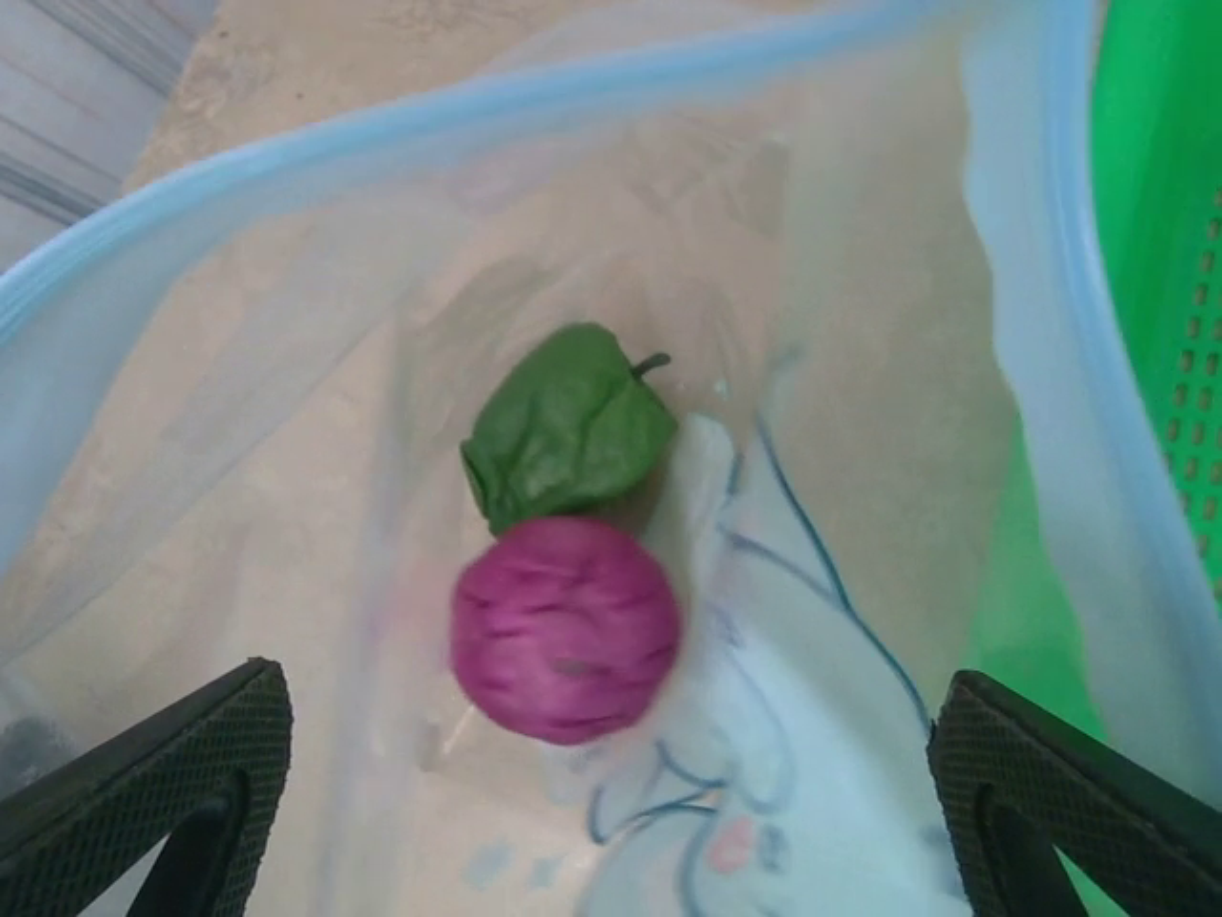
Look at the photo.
**Question:** What is the 3D position of the green toy pepper relative to the camera, given as x, y, z in cm with axes x right, y down, z forward?
**Answer:** -1.4, -0.9, 28.3

**Question:** Give the magenta ball's coordinates in the camera frame, in cm, with axes x right, y down, z forward.
**Answer:** -1.3, 5.6, 24.6

